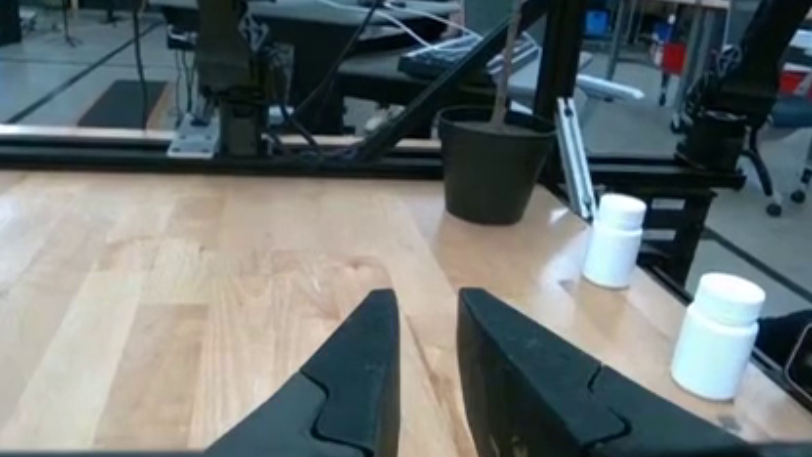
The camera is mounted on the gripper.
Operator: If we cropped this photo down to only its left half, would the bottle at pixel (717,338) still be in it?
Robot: no
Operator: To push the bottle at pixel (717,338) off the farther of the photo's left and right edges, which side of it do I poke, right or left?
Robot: right
